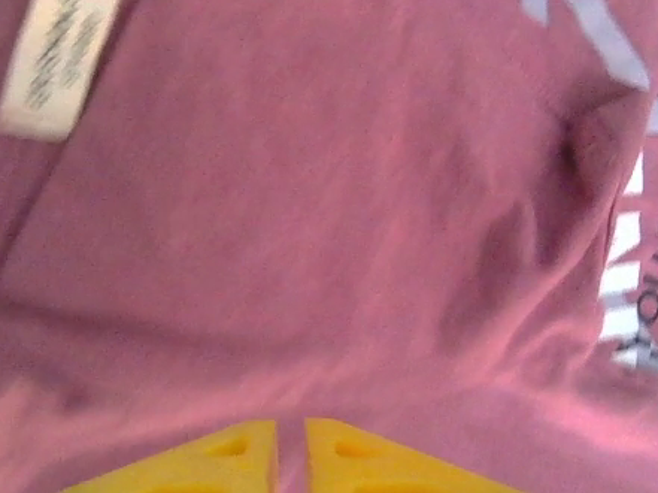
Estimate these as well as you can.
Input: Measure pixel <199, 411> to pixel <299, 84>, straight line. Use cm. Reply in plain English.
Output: approx 9.3 cm
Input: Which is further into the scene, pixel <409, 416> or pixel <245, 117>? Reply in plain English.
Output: It would be pixel <409, 416>.
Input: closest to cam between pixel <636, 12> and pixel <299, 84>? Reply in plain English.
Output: The closer one is pixel <299, 84>.
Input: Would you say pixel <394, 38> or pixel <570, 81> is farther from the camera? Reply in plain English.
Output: I'd go with pixel <570, 81>.
